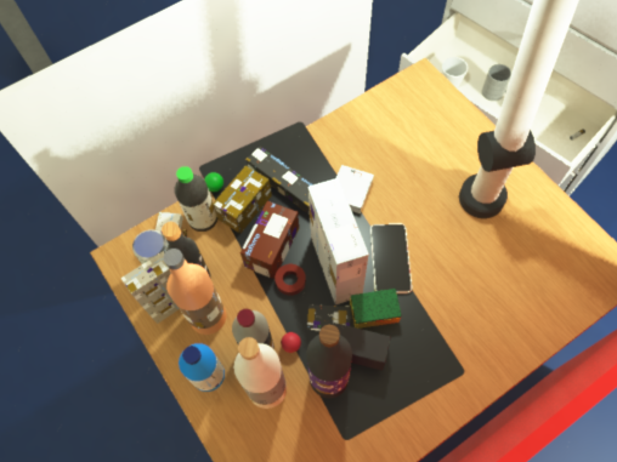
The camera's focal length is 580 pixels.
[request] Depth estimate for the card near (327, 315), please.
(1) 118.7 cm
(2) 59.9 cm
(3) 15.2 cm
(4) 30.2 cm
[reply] (1)
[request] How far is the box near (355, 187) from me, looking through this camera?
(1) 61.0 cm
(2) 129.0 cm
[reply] (2)
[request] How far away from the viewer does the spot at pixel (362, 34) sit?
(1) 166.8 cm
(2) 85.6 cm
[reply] (1)
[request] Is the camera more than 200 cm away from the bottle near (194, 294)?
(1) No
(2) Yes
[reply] (1)
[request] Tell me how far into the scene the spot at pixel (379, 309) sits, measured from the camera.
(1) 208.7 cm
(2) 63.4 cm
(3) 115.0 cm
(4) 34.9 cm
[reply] (3)
